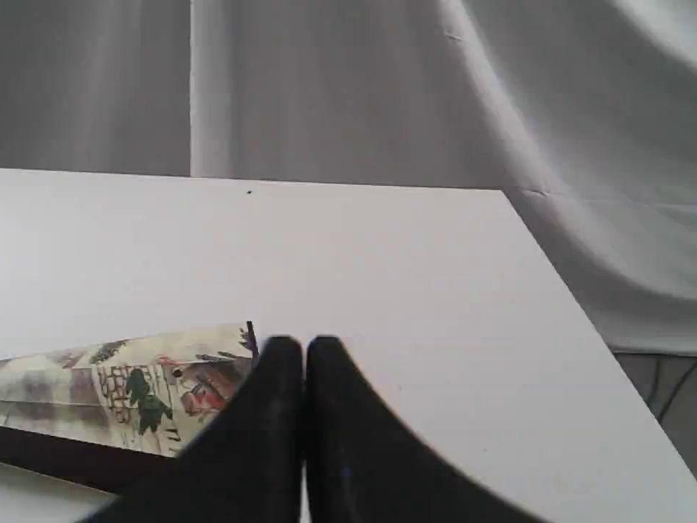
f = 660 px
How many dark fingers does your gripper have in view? There are two dark fingers in view.
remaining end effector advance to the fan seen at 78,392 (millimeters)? 214 mm
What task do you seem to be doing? Handling a folded, picture-covered item
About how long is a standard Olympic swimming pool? 50 metres
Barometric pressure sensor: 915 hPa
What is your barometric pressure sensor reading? 915 hPa
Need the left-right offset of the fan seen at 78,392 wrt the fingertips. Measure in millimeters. 124 mm left
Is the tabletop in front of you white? Yes, it's white.
